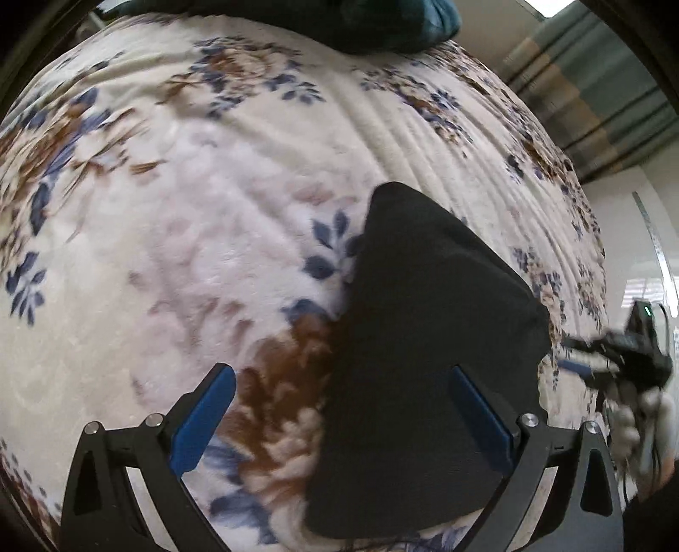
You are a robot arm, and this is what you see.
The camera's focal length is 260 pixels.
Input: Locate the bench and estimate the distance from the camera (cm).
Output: I can't find the bench in this picture.
Input: Which lies at the greater depth: the surface at (494, 136) or the surface at (260, 456)?
Output: the surface at (494, 136)
Input: Give a pixel on the white floral blanket, and its distance along the optical axis in cm.
Output: (191, 254), 15.4 cm
